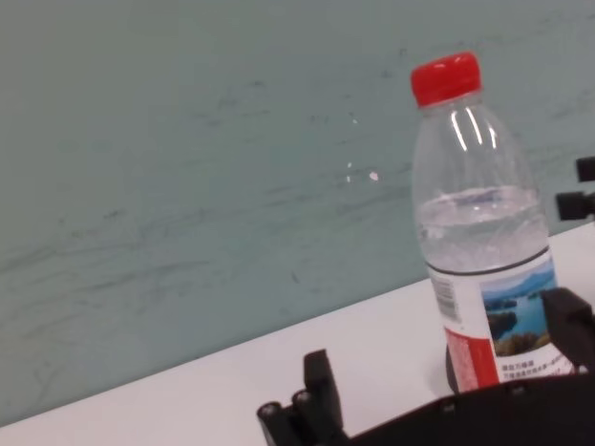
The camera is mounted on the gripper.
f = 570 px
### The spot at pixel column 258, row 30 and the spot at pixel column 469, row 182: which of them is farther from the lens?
the spot at pixel column 258, row 30

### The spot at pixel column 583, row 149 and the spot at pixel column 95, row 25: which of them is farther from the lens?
the spot at pixel column 583, row 149

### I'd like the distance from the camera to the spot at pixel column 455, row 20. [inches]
22.2 inches

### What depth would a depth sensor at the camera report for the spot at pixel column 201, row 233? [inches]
21.9 inches

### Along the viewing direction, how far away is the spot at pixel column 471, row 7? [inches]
22.2 inches

